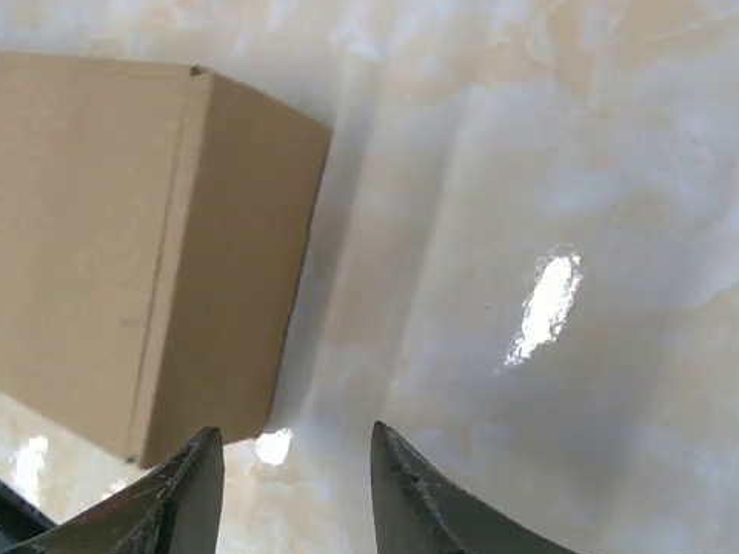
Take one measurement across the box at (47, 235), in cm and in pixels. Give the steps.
Actual span ~ 9.2 cm
Edge pixels: (13, 397), (86, 59)
Span in pixels = sqrt((86 - 13)**2 + (397 - 59)**2) = 346 px
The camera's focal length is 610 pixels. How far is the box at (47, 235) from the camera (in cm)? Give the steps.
Distance = focal length * actual span / span in pixels = 610 * 9.2 / 346 = 16.2 cm
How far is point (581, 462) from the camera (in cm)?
14.1
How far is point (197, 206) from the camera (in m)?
0.13
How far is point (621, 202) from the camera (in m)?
0.13
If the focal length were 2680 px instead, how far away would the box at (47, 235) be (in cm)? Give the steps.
Distance = focal length * actual span / span in pixels = 2680 * 9.2 / 346 = 71.3 cm
